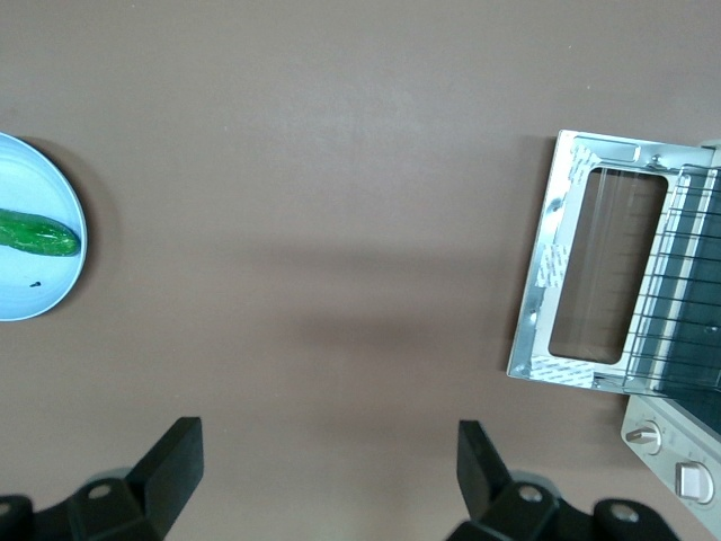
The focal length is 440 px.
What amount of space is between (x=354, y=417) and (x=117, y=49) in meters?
0.53

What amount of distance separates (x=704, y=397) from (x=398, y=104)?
486 millimetres

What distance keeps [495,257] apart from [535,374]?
0.492 ft

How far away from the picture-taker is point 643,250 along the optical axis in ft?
1.72

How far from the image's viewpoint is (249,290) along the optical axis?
54.5cm

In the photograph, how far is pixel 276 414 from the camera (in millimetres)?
577

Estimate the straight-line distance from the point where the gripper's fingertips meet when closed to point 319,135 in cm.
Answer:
41.3

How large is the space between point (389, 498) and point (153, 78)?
2.017 feet

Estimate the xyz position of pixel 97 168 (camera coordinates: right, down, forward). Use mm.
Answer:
(-324, -124, 519)

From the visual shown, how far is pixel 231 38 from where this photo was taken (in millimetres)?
488

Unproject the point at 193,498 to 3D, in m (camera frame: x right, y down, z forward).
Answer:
(-0.243, 0.321, 0.606)

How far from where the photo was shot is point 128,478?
0.340 ft

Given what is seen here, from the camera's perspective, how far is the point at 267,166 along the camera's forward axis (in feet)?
1.69

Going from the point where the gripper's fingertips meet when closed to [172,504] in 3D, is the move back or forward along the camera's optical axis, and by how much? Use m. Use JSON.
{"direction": "back", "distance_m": 0.038}

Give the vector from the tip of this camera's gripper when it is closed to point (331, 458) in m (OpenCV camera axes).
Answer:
(-0.036, 0.201, 0.434)

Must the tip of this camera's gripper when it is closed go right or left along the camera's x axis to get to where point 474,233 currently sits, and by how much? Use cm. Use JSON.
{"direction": "right", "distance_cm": 14.2}

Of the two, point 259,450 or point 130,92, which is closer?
point 130,92

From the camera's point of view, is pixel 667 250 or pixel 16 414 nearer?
pixel 667 250

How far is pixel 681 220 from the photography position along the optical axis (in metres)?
0.47

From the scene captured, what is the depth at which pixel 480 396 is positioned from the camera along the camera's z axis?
0.57 metres

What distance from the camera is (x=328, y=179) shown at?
51.7 cm

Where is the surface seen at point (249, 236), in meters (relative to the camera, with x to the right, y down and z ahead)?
(-0.142, -0.043, 0.532)

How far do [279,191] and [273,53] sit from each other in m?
0.15

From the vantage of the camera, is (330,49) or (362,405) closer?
(330,49)

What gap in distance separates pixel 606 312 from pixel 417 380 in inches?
9.97
